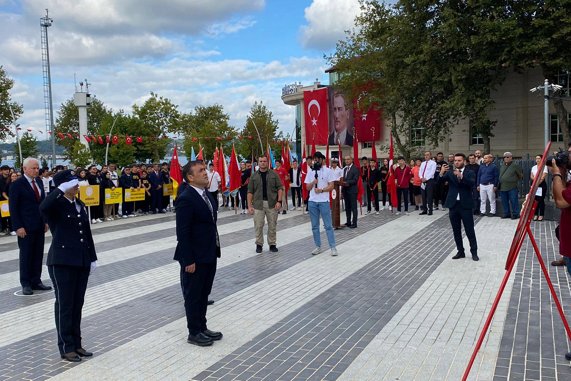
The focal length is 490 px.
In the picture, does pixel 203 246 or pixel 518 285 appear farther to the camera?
pixel 518 285

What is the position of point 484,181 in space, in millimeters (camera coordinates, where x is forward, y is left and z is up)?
(15586, -6324, 283)

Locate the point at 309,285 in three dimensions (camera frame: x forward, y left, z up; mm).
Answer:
(7684, -371, -1491)

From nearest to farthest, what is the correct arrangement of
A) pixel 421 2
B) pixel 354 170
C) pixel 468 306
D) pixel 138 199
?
pixel 468 306, pixel 354 170, pixel 138 199, pixel 421 2

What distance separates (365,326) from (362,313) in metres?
0.49

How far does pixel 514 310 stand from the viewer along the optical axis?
618cm

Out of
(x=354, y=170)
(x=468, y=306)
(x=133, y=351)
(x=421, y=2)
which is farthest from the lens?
(x=421, y=2)

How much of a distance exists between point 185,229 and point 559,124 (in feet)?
105

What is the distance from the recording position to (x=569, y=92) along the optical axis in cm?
3058

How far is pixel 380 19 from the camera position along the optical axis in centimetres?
3222

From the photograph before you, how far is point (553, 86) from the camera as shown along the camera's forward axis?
22.4 m

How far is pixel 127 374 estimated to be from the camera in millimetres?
4574

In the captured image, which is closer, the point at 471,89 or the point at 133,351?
the point at 133,351

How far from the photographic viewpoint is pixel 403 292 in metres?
7.18

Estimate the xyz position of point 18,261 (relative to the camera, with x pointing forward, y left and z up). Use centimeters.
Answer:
(1038, 564, -151)

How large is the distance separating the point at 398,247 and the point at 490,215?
259 inches

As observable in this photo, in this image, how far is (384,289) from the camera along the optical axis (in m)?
7.35

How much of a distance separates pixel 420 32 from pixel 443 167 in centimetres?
2125

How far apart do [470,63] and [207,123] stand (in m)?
35.6

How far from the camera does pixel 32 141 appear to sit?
145 ft

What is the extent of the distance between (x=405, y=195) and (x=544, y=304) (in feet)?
35.5

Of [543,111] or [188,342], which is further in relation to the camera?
[543,111]

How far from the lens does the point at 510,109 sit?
3412cm
